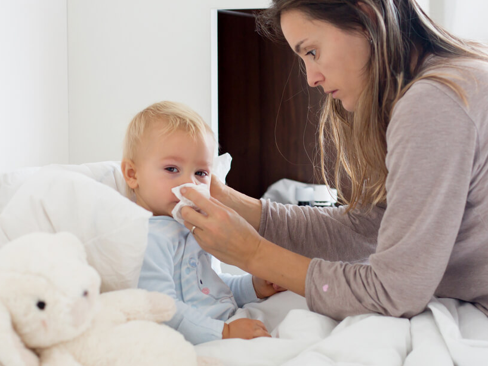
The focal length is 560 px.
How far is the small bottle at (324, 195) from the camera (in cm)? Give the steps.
Edges: (313, 195), (337, 195)
Real span ≈ 9.1 cm
Span in the image = 337 − 313 = 24 px
Depth = focal length × real span ÷ span in the image = 560 × 9.1 ÷ 24 = 212.3 cm
